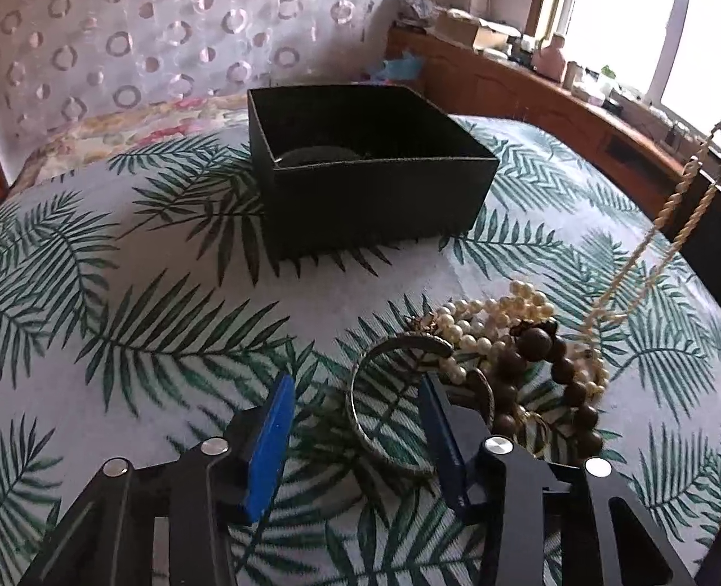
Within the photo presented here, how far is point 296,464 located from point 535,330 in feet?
0.371

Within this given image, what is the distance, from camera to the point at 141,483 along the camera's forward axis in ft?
0.206

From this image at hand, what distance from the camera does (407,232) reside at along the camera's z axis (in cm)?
19.7

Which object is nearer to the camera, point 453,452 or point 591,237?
point 453,452

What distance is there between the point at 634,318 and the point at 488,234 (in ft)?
0.419

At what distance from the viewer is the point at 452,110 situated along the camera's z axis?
5.160ft

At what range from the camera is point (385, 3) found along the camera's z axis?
1556mm

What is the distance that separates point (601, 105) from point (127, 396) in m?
1.674

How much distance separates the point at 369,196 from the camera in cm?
16.4

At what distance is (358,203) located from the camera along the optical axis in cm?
16.6

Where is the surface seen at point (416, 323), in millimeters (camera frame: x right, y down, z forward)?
(26, 14, 159)

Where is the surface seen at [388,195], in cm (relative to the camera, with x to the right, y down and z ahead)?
(1.4, -4.9, 16.9)

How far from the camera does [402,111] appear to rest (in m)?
0.248

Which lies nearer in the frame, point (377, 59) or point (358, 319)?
point (358, 319)

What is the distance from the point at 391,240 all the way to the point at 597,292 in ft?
0.495

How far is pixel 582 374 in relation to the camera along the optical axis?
0.143 metres

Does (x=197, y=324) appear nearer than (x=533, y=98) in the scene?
Yes

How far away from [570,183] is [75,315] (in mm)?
431

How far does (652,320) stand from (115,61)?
7.050 ft

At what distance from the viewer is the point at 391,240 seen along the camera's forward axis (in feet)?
0.647

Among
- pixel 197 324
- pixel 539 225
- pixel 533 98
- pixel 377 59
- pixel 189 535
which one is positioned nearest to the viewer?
pixel 189 535

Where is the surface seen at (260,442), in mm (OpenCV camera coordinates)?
(-25, 37, 79)

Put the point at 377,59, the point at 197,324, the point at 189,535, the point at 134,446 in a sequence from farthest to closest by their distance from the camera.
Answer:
the point at 377,59, the point at 197,324, the point at 134,446, the point at 189,535
